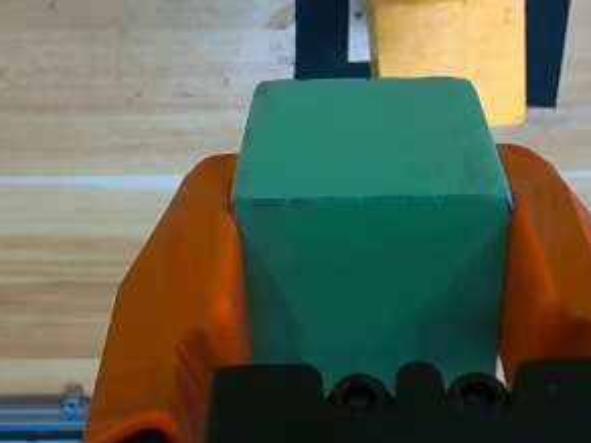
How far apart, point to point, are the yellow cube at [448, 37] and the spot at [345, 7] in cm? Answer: 8.4
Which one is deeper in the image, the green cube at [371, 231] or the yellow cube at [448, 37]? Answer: yellow cube
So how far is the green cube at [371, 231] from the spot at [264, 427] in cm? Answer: 4.5
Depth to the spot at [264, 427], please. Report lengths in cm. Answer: 7.6
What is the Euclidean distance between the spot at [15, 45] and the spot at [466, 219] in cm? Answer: 23.1
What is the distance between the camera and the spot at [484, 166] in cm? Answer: 11.6
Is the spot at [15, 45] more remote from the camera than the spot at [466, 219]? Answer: yes
